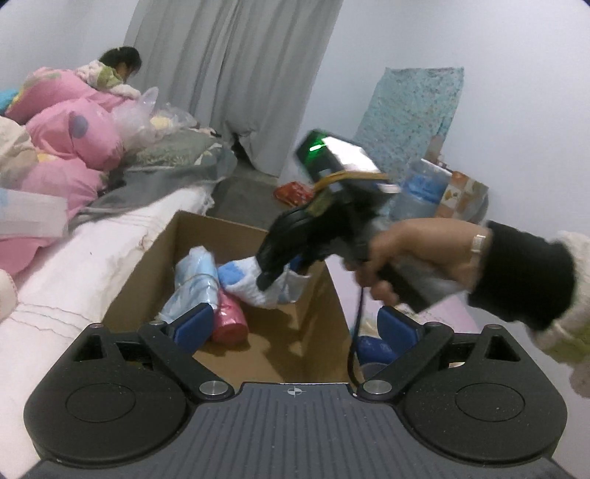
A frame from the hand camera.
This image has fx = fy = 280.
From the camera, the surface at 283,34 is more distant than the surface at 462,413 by 2.26 meters.
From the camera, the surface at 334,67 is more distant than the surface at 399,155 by 0.46 meters.
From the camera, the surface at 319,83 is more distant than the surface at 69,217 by 2.03 meters.
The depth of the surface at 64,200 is 0.29 meters.
